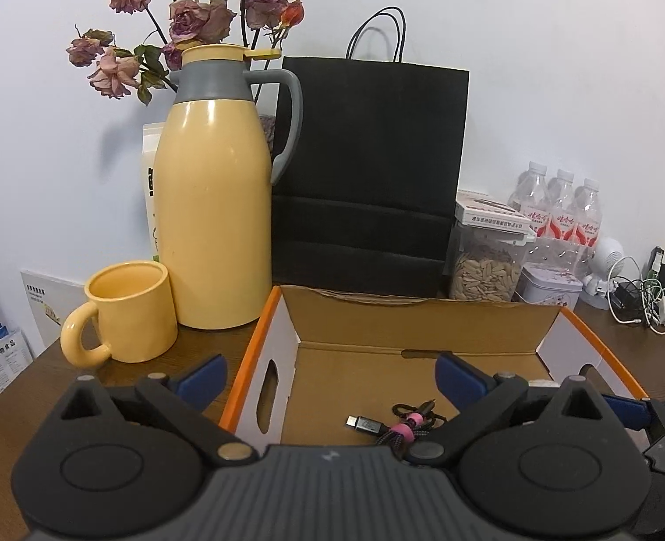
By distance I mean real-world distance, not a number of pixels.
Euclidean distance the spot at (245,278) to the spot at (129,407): 28.0 cm.
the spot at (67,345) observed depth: 21.9 cm.
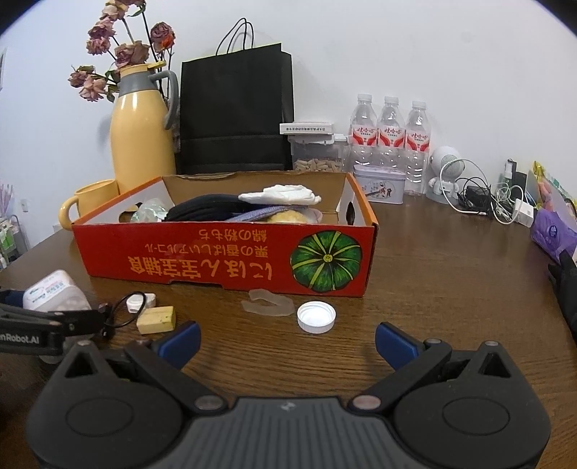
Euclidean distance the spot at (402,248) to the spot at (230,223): 22.7 cm.
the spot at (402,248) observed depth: 32.7 cm.
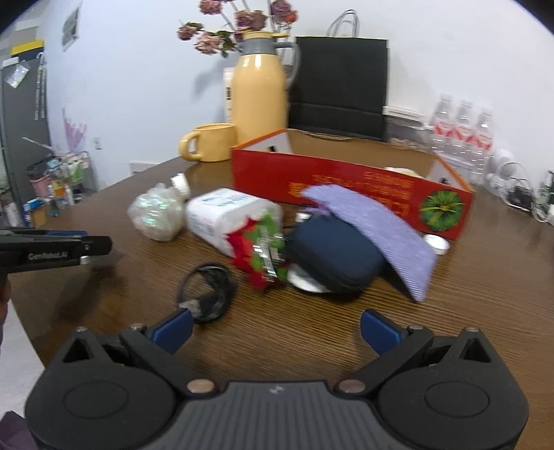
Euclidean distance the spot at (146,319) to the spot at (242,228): 10.7 cm.
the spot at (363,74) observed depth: 49.5 cm.
